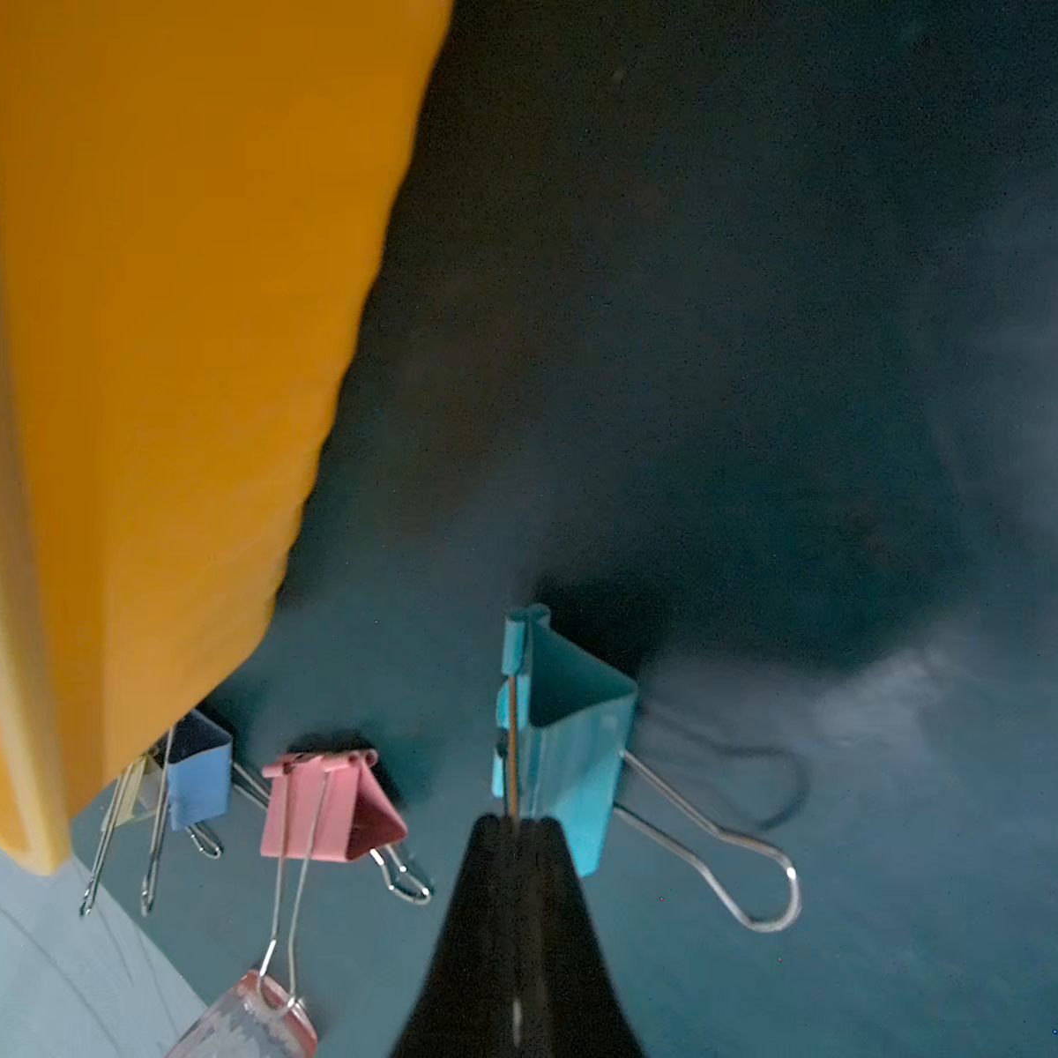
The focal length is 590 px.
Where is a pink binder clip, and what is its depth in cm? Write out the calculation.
Pixel: (360, 821)
Opposite edges: (329, 754), (335, 861)
Span in the image = √((335 − 329)² + (861 − 754)²) = 107 px
Physical span ≈ 2.9 cm
Distance = focal length × physical span ÷ span in the image = 590 × 2.9 ÷ 107 = 16.0 cm
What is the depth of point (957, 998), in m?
0.105
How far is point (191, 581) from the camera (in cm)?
10.3
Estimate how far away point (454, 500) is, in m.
0.116
